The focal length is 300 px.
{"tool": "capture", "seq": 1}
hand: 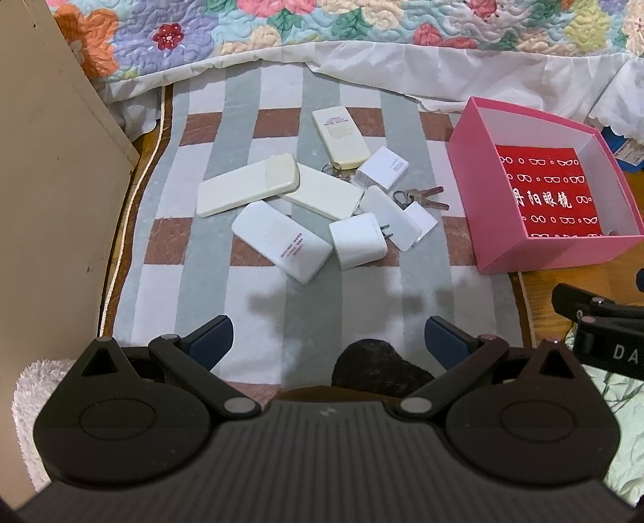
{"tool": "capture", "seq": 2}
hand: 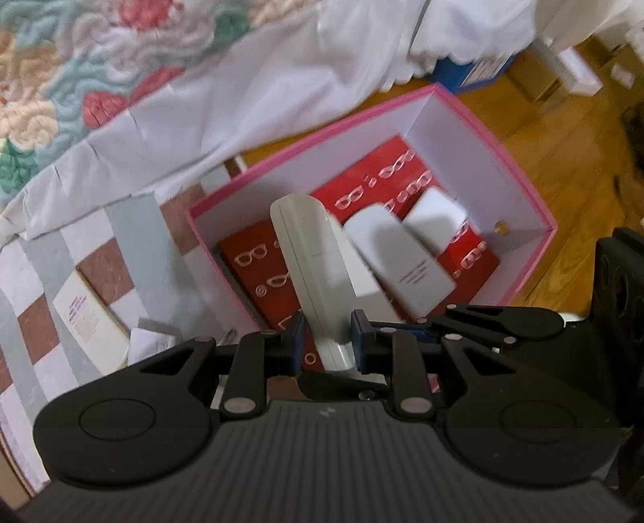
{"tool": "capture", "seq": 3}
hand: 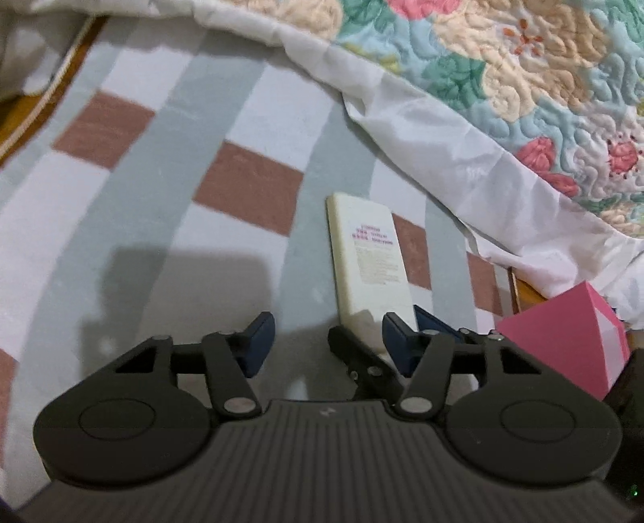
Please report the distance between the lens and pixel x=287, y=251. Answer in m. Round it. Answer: 0.20m
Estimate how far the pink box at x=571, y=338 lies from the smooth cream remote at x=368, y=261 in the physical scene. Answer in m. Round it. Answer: 0.19m
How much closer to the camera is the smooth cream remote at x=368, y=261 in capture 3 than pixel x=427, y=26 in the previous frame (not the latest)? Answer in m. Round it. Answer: 0.11m
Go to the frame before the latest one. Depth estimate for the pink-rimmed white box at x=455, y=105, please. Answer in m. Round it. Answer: 0.28m
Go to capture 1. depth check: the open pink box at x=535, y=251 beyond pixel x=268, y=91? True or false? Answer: false
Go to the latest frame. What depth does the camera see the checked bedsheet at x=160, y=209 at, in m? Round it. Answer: 0.17m
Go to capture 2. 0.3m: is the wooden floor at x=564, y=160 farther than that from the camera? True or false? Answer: true
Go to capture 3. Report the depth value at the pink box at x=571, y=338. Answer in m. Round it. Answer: 0.18m
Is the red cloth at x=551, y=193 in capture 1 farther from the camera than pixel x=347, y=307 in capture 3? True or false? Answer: true
